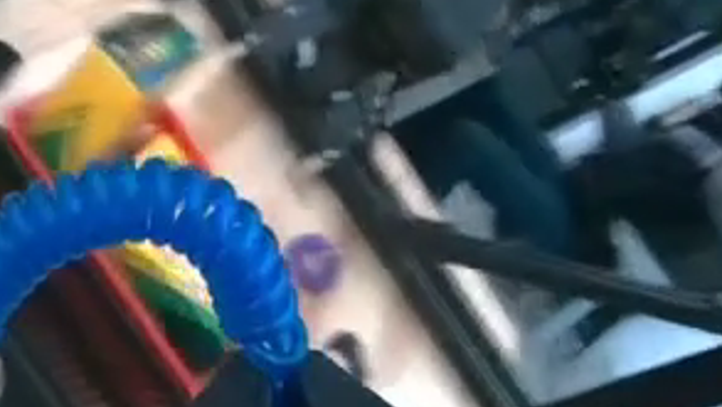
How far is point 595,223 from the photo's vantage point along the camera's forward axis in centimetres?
233.5

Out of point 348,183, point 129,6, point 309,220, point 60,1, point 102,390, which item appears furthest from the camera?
point 348,183

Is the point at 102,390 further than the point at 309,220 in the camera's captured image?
No

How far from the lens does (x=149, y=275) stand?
1.104 ft

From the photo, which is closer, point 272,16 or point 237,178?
point 237,178

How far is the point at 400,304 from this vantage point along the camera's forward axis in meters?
0.684

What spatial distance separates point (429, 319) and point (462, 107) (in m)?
1.875

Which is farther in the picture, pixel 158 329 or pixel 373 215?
pixel 373 215

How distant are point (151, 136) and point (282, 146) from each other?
25.3 centimetres

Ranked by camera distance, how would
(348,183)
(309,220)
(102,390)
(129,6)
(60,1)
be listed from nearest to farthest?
(102,390), (60,1), (129,6), (309,220), (348,183)

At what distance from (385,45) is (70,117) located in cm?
34.9

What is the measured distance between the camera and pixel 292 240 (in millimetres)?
573

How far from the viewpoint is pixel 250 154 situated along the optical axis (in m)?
0.579

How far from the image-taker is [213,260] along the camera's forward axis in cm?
9.9

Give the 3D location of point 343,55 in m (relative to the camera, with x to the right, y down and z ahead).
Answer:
(-0.016, -0.113, 0.630)

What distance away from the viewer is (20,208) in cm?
9.6

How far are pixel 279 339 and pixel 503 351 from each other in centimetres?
70.9

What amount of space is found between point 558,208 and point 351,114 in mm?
1787

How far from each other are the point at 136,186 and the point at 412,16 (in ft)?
1.690

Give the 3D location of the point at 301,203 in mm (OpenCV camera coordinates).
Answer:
(-47, 0, 612)

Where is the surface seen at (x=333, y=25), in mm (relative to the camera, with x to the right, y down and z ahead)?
(-23, -136, 631)

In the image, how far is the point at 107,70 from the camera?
0.981 ft

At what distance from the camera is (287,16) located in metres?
0.655
